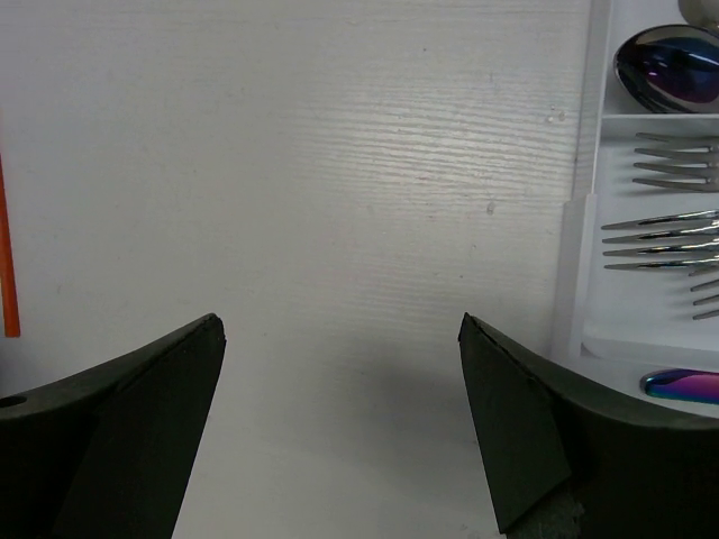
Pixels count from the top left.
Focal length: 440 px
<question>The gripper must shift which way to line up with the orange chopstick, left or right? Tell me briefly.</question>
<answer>Left, as far as I can tell.</answer>
